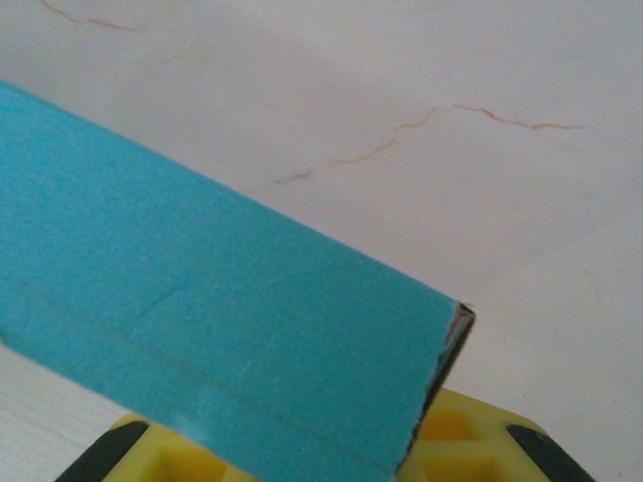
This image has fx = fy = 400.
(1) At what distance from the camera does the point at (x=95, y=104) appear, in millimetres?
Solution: 197 mm or so.
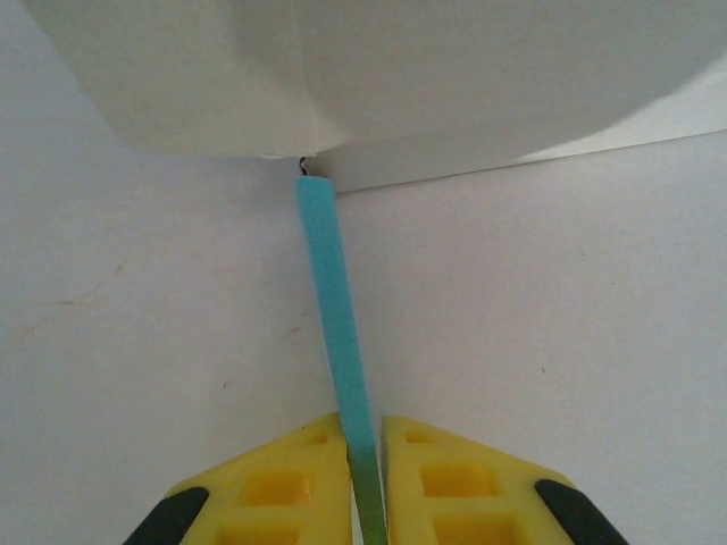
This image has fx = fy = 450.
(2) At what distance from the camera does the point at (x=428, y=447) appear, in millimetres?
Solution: 74 mm or so.
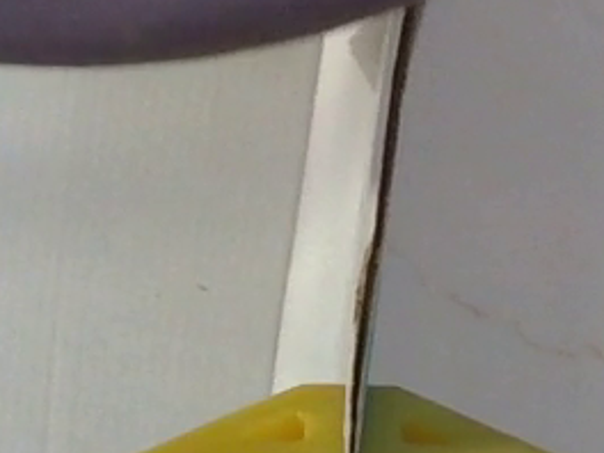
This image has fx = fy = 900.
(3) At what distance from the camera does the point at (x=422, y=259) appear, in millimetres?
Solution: 324 mm or so.
